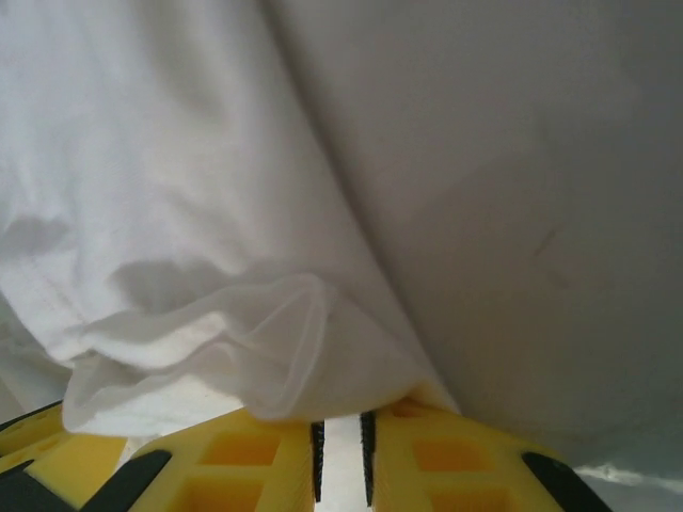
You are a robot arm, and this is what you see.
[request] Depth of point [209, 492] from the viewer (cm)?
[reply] Approx. 5.9 centimeters.
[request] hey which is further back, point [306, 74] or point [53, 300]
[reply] Point [53, 300].
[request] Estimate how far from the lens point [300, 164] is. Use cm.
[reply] Approx. 7.6 centimeters.
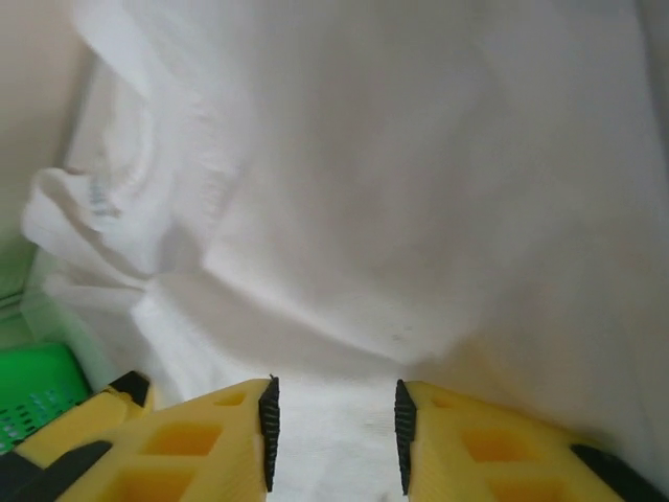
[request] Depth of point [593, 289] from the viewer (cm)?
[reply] Approx. 6.6 centimeters.
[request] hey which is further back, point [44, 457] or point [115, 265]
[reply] Point [115, 265].
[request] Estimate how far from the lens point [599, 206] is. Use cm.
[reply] Approx. 6.1 centimeters.
